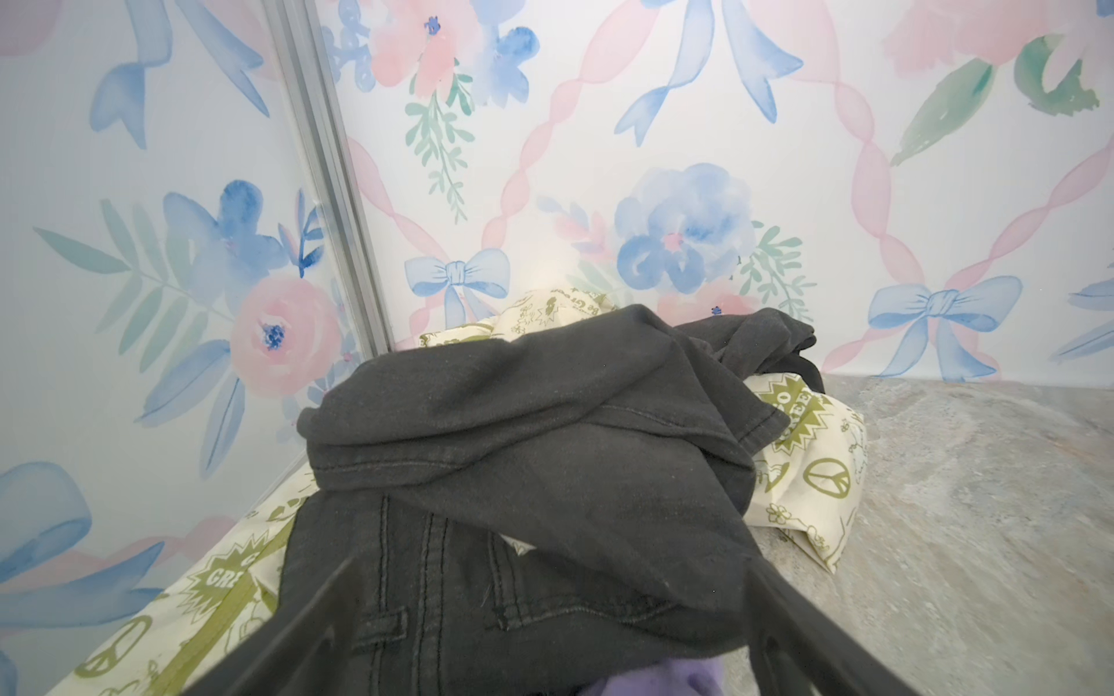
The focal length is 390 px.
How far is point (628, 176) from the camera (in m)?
0.426
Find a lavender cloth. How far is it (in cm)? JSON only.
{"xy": [690, 675], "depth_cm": 16.9}
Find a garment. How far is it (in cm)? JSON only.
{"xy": [578, 438], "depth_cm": 22.7}
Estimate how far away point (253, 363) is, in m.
0.378
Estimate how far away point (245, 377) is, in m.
0.370
